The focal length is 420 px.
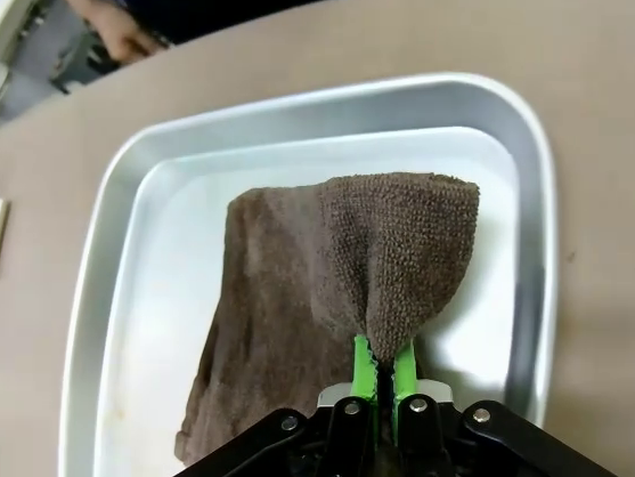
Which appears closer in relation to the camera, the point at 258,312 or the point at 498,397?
the point at 498,397

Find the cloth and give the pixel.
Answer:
(307, 297)

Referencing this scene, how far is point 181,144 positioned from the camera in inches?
10.80

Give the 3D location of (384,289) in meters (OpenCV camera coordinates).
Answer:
(0.020, 0.015, 0.120)

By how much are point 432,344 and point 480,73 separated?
0.14 metres

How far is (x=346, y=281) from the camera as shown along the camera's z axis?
0.13 m

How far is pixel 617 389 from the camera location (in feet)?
0.44

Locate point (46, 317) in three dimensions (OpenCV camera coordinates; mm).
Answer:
(-254, 75, 329)

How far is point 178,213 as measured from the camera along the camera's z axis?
10.71 inches

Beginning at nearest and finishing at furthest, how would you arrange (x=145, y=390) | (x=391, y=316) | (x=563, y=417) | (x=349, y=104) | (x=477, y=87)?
1. (x=391, y=316)
2. (x=563, y=417)
3. (x=477, y=87)
4. (x=349, y=104)
5. (x=145, y=390)

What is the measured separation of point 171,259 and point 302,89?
0.457 feet

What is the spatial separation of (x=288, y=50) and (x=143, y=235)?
167 mm

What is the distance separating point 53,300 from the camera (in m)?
0.33

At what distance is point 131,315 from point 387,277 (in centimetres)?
21.7

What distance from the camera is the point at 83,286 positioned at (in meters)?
0.27

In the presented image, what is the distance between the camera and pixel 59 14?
2.79 metres

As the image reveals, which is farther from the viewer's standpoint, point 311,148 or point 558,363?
point 311,148

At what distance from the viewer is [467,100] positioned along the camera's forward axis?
0.616 ft
